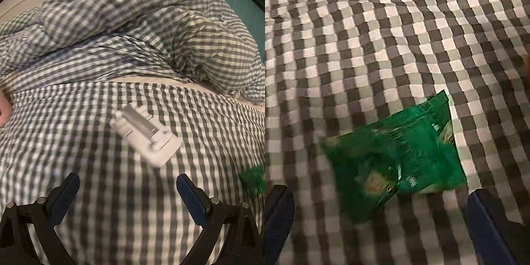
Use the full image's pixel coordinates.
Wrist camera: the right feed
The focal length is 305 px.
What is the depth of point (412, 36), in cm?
24.2
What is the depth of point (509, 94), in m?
0.211
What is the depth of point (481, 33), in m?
0.239
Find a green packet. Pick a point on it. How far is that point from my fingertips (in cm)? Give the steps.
Where the fingertips would meet: pixel (384, 194), depth ≈ 12.9 cm
Green packet: pixel (397, 156), depth ≈ 17.2 cm
Ahead = object depth - fingertip depth = 17.2 - 12.9 = 4.3 cm
Right of the fingertips ≈ 0.7 cm
Down from the fingertips ≈ -1.1 cm
Total distance = sqrt(ahead^2 + right^2 + down^2) = sqrt(4.3^2 + 0.7^2 + (-1.1)^2) = 4.5 cm
